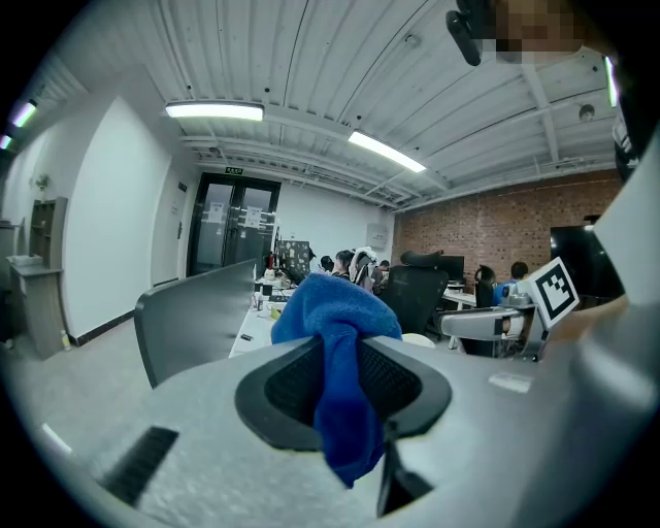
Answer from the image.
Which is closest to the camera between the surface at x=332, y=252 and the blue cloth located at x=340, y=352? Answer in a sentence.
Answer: Pretty sure it's the blue cloth located at x=340, y=352.
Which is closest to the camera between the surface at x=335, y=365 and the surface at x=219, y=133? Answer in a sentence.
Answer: Pretty sure it's the surface at x=335, y=365.
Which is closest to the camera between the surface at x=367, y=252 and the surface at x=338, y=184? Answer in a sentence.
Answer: Pretty sure it's the surface at x=367, y=252.
